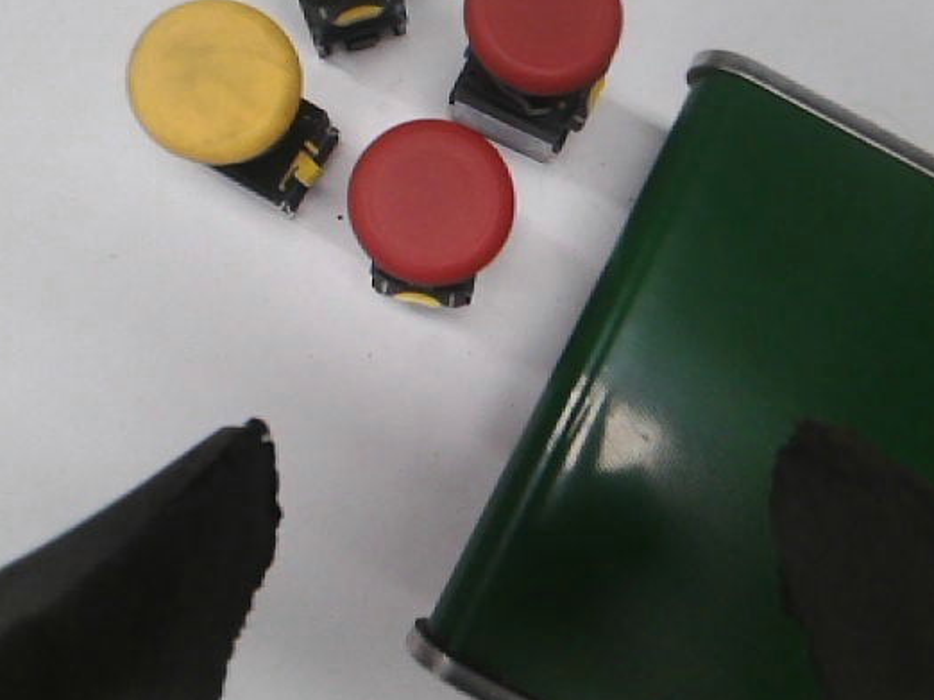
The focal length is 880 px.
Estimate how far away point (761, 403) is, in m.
0.207
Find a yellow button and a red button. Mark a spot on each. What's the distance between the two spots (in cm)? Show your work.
Yellow button: pixel (215, 68), depth: about 19.7 cm
Red button: pixel (541, 2), depth: about 20.7 cm
Offset in the image plane: about 7.5 cm
Depth offset = 20.7 - 19.7 = 1.0 cm
Distance = sqrt(offset in the image plane^2 + depth offset^2) = sqrt(7.5^2 + 1.0^2) = 7.6 cm
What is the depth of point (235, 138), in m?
0.196
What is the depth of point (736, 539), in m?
0.203
